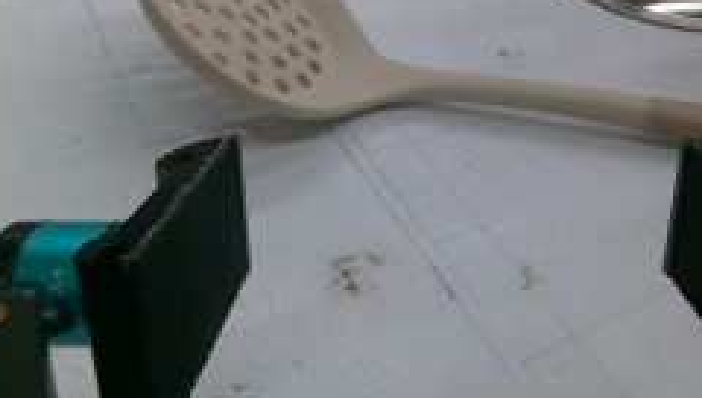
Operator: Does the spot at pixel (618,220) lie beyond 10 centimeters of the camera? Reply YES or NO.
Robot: YES.
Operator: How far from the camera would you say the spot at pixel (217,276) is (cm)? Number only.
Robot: 9.4
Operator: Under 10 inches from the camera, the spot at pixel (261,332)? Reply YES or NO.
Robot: YES.
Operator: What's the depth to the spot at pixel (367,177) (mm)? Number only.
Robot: 227
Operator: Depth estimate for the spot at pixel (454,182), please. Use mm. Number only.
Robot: 230
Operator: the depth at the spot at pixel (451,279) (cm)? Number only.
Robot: 19.8
